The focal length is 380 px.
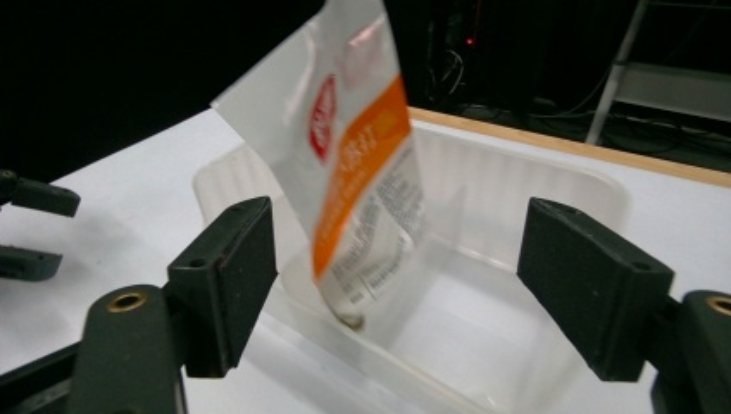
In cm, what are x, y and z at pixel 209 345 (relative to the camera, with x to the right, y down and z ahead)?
(-2.9, 2.6, 6.9)

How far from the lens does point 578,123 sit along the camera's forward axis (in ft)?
5.946

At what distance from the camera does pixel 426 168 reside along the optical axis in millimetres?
272

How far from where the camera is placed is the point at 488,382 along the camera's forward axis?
21.5cm

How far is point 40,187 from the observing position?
287 millimetres

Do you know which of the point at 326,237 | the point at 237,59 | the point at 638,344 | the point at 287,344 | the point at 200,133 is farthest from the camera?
the point at 237,59

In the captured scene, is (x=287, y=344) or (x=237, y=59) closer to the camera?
(x=287, y=344)

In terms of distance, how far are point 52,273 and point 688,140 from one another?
2.181m

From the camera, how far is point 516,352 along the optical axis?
0.746 ft

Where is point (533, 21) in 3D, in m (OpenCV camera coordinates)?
(0.633, -0.694, 1.396)

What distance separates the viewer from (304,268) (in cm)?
21.7

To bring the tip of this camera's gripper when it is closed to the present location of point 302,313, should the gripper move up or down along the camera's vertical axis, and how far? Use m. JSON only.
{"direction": "down", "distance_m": 0.052}

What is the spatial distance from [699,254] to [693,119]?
1.868 m

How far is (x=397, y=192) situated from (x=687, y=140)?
2025 mm

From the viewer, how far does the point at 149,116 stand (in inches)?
36.88

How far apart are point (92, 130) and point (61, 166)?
0.329 feet

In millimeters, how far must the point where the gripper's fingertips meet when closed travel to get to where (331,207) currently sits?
68

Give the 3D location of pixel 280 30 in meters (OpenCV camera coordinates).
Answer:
(-0.284, -0.592, 1.252)

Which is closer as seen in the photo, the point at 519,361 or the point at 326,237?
the point at 326,237

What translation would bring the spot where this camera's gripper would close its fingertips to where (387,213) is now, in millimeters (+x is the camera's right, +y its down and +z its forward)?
(4, -3, 99)

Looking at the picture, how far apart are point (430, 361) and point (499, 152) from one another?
0.137 meters

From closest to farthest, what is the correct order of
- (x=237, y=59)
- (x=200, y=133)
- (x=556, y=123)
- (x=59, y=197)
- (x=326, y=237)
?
(x=326, y=237)
(x=59, y=197)
(x=200, y=133)
(x=237, y=59)
(x=556, y=123)

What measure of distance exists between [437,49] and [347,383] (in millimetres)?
1805

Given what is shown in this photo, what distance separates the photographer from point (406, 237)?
0.227 metres

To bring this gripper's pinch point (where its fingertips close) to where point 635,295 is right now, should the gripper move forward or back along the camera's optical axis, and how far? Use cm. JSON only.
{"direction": "back", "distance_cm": 4.4}

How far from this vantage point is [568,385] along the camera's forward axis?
0.144m

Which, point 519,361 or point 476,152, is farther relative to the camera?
point 476,152
